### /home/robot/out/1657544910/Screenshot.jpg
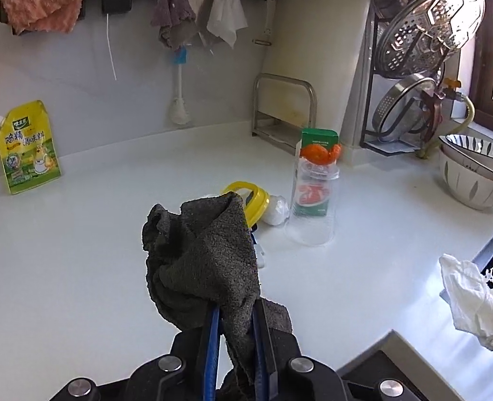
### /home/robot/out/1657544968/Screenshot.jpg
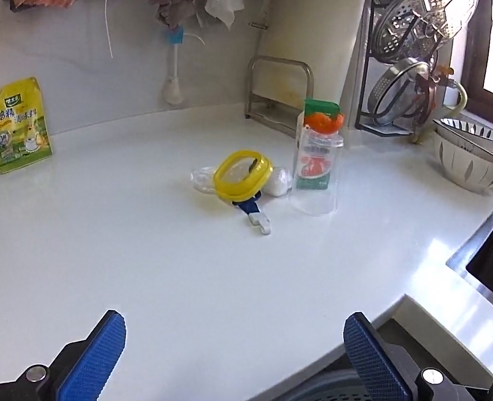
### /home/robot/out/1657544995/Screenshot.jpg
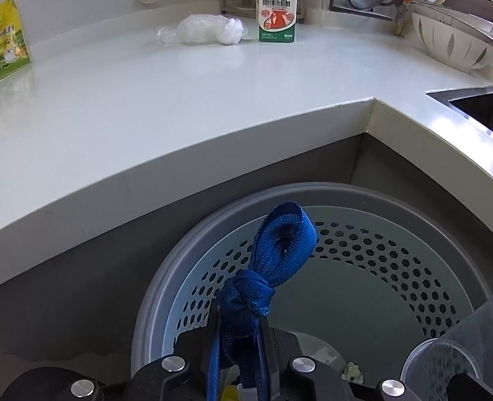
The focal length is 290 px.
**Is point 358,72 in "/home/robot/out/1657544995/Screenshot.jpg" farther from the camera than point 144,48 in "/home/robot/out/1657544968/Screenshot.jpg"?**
no

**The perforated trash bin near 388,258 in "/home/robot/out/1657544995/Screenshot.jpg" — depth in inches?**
10.1in

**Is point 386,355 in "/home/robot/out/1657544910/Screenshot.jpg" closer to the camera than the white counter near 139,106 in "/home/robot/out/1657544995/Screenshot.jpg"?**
no

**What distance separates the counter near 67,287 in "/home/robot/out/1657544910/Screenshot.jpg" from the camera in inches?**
10.9in

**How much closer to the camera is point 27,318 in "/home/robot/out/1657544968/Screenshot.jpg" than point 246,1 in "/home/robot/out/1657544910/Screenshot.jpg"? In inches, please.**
14.5in

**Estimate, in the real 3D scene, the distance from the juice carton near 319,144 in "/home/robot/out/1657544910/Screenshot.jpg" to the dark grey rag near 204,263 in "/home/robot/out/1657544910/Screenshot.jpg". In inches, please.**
11.6in

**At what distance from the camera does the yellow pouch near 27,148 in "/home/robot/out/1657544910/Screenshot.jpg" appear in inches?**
18.8in

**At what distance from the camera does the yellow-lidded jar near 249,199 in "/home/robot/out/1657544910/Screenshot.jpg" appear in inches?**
14.0in

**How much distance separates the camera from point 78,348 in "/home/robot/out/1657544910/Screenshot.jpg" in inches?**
8.4in

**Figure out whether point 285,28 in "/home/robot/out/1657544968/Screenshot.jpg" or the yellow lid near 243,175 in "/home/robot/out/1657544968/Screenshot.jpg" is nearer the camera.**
the yellow lid near 243,175 in "/home/robot/out/1657544968/Screenshot.jpg"

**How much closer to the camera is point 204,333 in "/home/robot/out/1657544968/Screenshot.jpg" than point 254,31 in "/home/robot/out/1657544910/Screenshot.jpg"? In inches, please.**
15.9in

